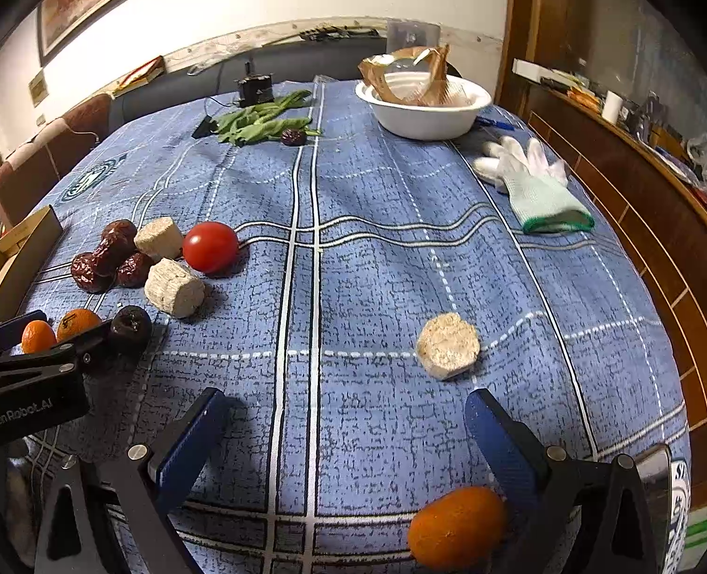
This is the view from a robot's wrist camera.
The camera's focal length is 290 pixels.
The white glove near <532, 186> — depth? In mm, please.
Approximately 189mm.
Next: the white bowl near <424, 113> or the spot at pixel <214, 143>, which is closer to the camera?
The white bowl near <424, 113>.
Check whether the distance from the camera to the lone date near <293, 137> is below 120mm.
No.
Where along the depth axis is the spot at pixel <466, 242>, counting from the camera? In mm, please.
Approximately 168mm.
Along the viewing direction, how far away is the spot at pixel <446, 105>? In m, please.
Approximately 0.245m.
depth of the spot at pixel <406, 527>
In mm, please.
Approximately 76mm.
